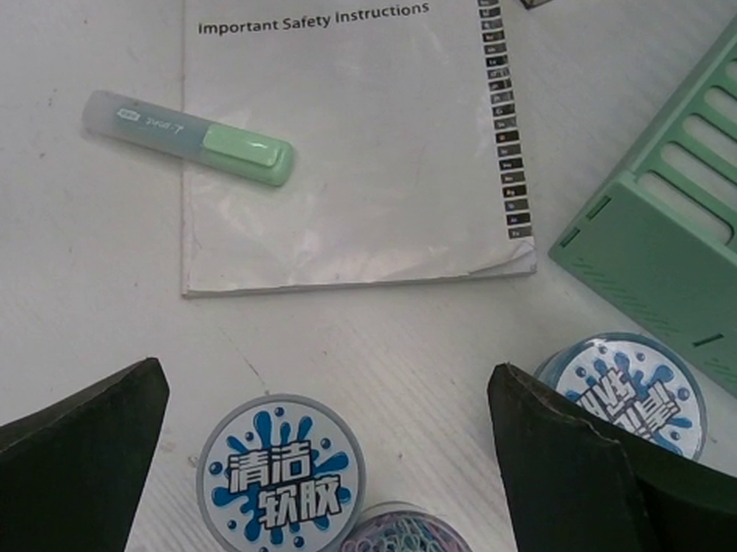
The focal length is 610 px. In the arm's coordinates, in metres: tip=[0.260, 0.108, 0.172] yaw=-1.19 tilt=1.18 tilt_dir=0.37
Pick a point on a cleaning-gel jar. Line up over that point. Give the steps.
Cleaning-gel jar: pixel (279, 481)
Where the gripper would land: (328, 421)
Offset right in the picture ~ -0.019 m
Offset up in the picture ~ -0.023 m
Picture right, in the arm's axes = (cos(yaw), sin(yaw)) = (cos(-1.19), sin(-1.19)) = (0.372, -0.928)
Picture up, in the arm's axes = (-sin(yaw), cos(yaw)) = (0.928, 0.372)
Move = offset right * picture right + offset up * picture up = -0.019 * (0.372, -0.928) + (-0.023) * (0.928, 0.372) = (-0.028, 0.009) m
Goal = tip + move = (0.260, 0.108) + (-0.028, 0.009) = (0.232, 0.117) m
Length of the move = sqrt((-0.028)**2 + 0.009**2) = 0.029 m
Lined up to begin with (within 0.02 m)? 0.029 >= 0.02, so no
